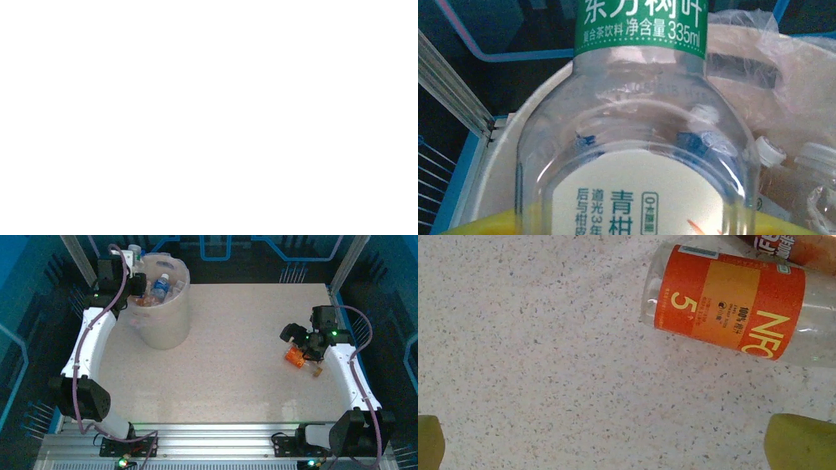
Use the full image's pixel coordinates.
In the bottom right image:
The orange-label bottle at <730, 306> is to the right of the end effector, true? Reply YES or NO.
YES

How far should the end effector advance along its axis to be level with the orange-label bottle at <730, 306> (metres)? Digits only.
0.097

